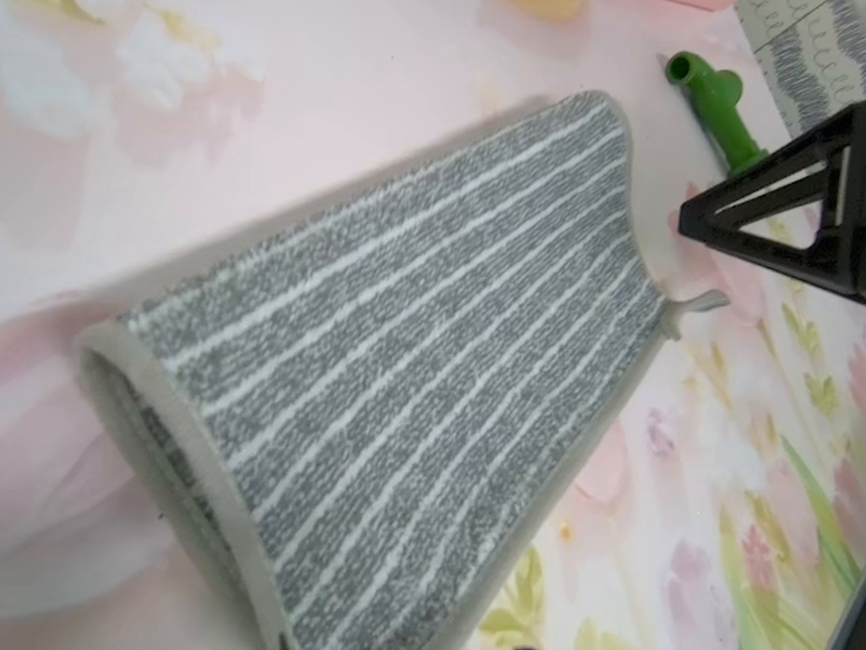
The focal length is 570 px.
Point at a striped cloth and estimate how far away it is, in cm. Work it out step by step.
Position in the image: (359, 392)
Endpoints: (332, 209), (513, 557)
Apparent span = √((513 - 332)² + (557 - 209)²) = 392 px
Actual span ≈ 12.3 cm
Distance = focal length × actual span / apparent span = 570 × 12.3 / 392 = 17.9 cm
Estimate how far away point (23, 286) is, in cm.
14.0
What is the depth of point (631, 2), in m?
0.41
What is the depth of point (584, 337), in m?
0.25
